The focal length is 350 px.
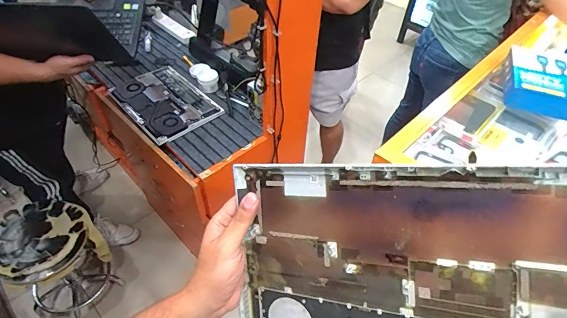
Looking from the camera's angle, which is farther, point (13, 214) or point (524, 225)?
point (13, 214)

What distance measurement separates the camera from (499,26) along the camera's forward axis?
1230 mm

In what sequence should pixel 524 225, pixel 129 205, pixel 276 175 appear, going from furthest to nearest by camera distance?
pixel 129 205
pixel 276 175
pixel 524 225

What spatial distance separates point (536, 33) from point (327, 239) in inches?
44.01

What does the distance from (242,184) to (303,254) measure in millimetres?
100

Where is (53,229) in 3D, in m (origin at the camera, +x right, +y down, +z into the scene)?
(-0.838, 0.258, 1.268)

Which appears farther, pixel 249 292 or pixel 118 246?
pixel 118 246

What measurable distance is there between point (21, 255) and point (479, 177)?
56.57 inches

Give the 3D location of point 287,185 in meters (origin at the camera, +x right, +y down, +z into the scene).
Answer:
(0.004, 0.027, 0.363)

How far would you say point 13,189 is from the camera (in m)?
1.921

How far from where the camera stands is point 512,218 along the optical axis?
0.275 metres

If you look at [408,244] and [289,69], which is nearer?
[408,244]

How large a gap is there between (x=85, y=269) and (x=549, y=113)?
182.6cm

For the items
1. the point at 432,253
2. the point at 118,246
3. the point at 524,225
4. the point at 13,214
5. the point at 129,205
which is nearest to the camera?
the point at 524,225

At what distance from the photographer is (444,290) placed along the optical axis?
0.305 m

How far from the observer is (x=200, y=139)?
119.2 centimetres

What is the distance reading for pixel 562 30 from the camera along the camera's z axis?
53.27 inches

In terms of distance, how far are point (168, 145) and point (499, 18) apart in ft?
3.936

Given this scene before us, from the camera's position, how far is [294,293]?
1.236ft

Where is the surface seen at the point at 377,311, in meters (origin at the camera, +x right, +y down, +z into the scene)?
(0.090, 0.147, 0.336)

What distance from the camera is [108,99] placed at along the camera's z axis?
1.333 metres

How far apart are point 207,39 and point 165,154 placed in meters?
0.601

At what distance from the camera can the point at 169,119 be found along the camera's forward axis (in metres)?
1.187
